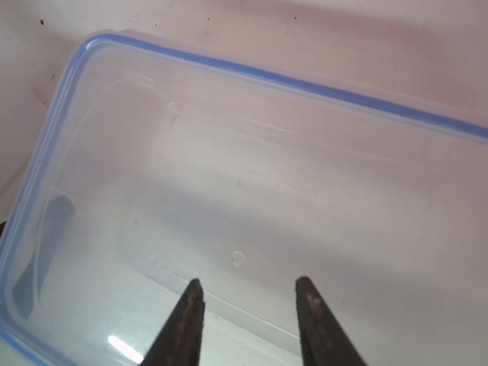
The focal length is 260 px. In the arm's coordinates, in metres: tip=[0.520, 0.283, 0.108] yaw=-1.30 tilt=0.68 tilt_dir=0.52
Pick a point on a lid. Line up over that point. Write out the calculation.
Lid: at (240, 177)
Where the gripper would land: (273, 250)
Offset right in the image ≈ -0.024 m
Offset up in the image ≈ 0.048 m
Image right, in the arm's axes = (cos(yaw), sin(yaw)) = (cos(-1.30), sin(-1.30)) = (0.267, -0.964)
Image up, in the arm's axes = (-sin(yaw), cos(yaw)) = (0.964, 0.267)
Move = offset right × image right + offset up × image up = -0.024 × (0.267, -0.964) + 0.048 × (0.964, 0.267) = (0.040, 0.036) m
New position = tip + move = (0.520, 0.283) + (0.040, 0.036) = (0.560, 0.319) m
Distance to move = √(0.040² + 0.036²) = 0.054 m
Lined up before the move (within 0.02 m)? 0.054 ≥ 0.02, so no
